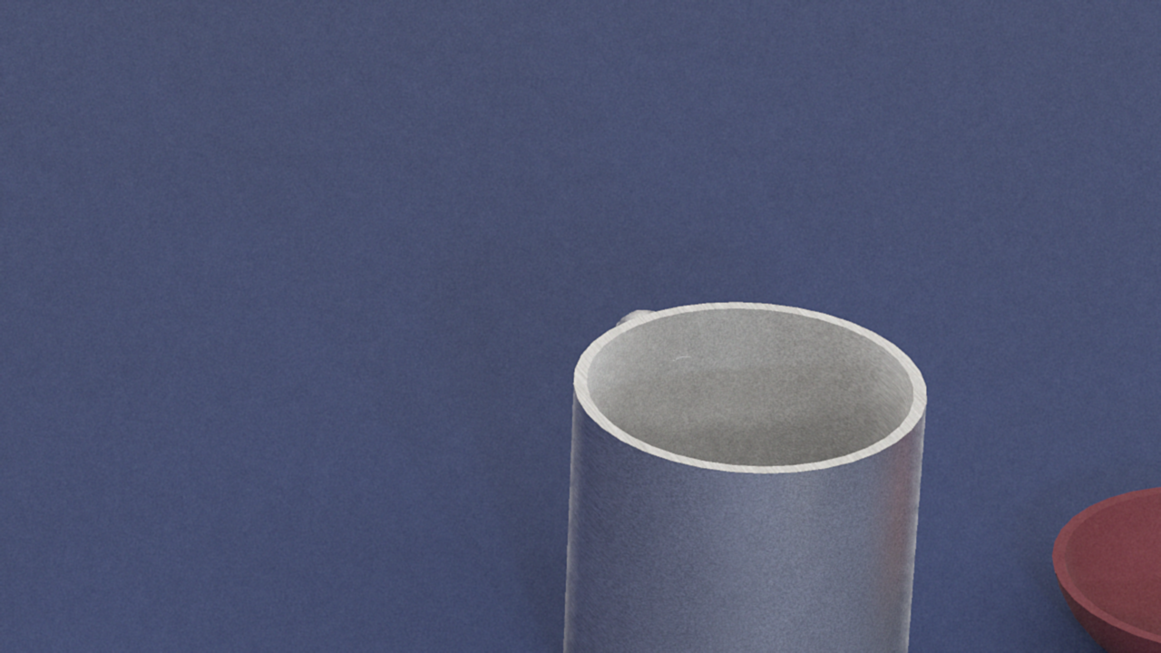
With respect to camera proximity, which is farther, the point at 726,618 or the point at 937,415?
the point at 937,415

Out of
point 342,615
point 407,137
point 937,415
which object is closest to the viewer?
point 342,615

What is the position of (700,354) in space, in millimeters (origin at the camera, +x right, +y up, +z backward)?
(29, -7, -1271)

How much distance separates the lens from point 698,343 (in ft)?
4.166

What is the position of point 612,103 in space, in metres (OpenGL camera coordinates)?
(0.010, 0.066, -1.559)

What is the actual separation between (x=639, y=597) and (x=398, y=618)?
0.314 ft

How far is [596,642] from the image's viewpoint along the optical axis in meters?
1.239

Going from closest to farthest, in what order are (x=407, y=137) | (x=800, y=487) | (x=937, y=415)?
(x=800, y=487) < (x=937, y=415) < (x=407, y=137)

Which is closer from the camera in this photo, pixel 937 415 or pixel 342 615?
pixel 342 615

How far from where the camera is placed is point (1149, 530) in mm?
1316

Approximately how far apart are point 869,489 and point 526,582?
0.134 meters

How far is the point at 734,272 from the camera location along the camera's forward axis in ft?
4.810

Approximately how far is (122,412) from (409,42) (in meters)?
0.245

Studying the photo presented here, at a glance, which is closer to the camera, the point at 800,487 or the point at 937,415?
the point at 800,487

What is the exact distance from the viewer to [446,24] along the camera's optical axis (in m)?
1.605

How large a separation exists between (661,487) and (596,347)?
5.5 cm

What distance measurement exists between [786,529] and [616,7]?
0.441 meters

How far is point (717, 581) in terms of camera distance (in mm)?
1211

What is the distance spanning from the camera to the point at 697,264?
4.822 ft

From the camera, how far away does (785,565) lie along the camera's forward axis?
120.9cm

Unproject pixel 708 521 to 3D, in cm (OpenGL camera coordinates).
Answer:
(2.9, -4.5, -120.4)

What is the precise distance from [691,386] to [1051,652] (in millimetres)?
112

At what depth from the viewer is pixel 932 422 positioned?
4.574ft
